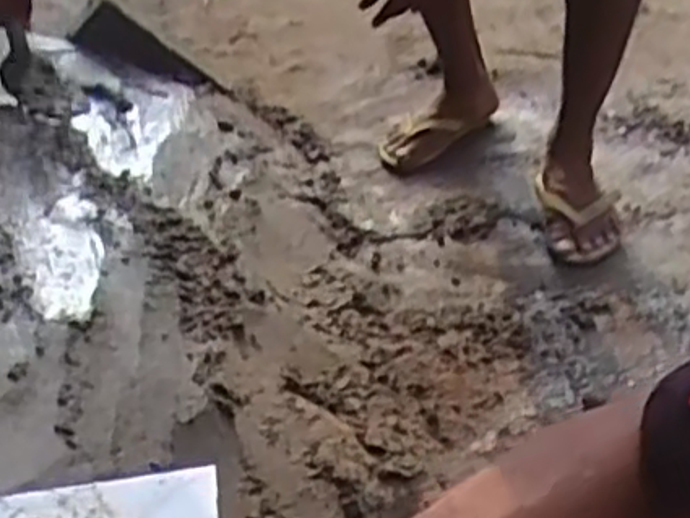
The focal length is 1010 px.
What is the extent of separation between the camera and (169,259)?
1124mm

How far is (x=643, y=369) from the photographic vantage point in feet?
3.788

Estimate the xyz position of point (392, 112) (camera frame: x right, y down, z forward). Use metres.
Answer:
(0.082, -0.254, 1.750)

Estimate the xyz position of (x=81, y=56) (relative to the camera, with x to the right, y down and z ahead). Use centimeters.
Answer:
(-37.2, -28.7, 143.3)

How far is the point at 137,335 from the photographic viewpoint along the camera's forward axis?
0.977 m

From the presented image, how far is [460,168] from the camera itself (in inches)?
63.39

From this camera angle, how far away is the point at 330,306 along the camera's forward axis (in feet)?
4.059

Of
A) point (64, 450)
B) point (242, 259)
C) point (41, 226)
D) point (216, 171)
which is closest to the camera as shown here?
point (64, 450)

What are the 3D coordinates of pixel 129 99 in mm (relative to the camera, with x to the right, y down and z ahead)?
(-311, -230, 1460)

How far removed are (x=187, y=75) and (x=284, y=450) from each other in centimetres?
81.3

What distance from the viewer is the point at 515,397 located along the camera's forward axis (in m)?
1.122

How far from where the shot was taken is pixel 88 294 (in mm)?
996

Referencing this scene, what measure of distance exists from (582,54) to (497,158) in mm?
279

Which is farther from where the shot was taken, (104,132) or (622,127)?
(622,127)

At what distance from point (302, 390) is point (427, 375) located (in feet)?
0.539

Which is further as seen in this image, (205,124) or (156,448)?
(205,124)

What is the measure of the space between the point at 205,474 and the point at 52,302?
350mm

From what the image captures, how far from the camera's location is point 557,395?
112.2cm

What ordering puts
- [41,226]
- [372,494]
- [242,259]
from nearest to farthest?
[372,494]
[41,226]
[242,259]

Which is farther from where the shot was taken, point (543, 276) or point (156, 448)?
point (543, 276)

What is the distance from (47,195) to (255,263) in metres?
0.257

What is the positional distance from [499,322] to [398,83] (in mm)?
760

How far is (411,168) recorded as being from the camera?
1602 mm
